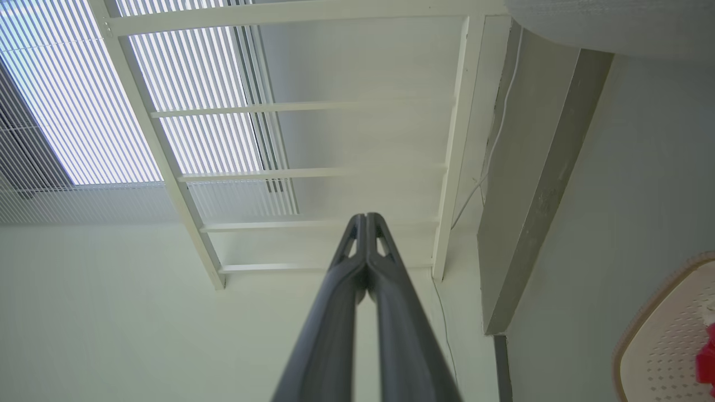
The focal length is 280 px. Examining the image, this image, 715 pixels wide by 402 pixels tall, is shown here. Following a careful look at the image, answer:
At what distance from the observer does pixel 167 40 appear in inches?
28.18

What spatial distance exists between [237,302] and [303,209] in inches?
17.46

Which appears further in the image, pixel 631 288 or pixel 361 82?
pixel 361 82

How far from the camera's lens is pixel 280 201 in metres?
1.046

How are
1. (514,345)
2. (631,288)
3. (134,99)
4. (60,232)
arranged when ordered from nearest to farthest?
(631,288) < (134,99) < (514,345) < (60,232)

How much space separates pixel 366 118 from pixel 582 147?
619 mm

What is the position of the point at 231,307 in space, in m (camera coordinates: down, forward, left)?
(0.417, 1.057, 0.492)

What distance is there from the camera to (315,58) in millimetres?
841

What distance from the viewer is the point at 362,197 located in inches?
43.04

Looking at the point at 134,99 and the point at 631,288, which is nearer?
the point at 631,288

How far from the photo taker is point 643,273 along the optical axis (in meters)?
0.471

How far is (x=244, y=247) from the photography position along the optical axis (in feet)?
3.614

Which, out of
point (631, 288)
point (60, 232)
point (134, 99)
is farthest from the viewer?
point (60, 232)

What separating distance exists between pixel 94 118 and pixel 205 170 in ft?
1.618

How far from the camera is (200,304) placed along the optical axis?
1069 millimetres

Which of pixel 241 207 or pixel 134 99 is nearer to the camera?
pixel 134 99

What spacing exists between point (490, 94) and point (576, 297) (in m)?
0.629

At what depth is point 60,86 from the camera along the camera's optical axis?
2.935 ft

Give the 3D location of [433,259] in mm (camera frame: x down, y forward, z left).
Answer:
(215, 991, -275)

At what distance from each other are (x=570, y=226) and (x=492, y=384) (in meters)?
0.670

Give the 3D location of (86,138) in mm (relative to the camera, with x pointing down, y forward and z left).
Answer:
(-245, 1024, 1064)

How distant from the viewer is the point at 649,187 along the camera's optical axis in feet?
1.483

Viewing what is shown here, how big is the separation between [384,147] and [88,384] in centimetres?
147.1
